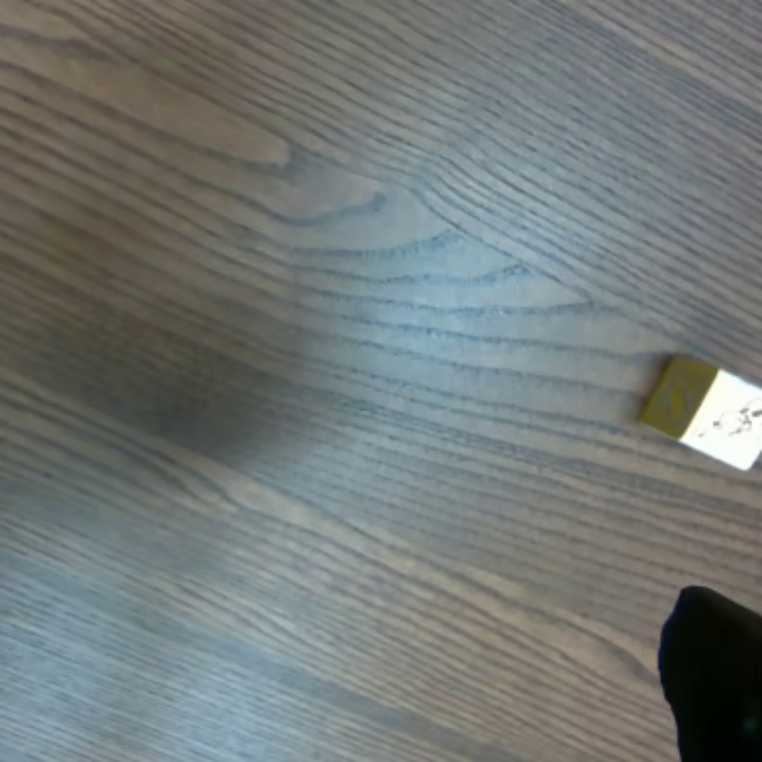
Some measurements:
(1) left or right to line up w/ the animal cube at (x=710, y=409)? Return JSON.
Solution: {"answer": "right"}
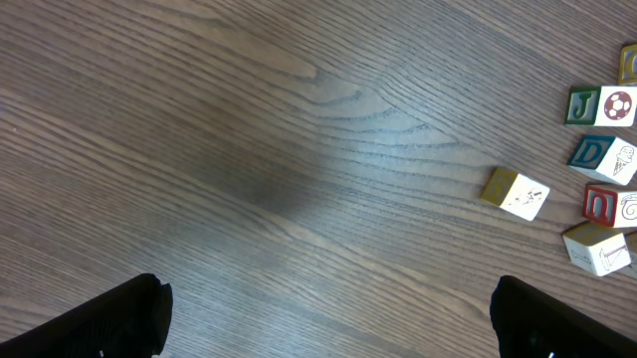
(2) left or right to line up w/ the line-drawing cube at (x=602, y=155)? Return JSON.
Solution: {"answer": "right"}
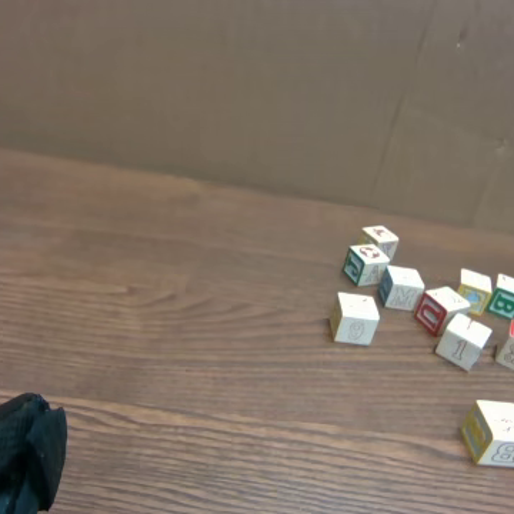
(3) left or right to line up w/ the line-drawing cube at (x=401, y=283)? Return JSON.
Solution: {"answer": "right"}
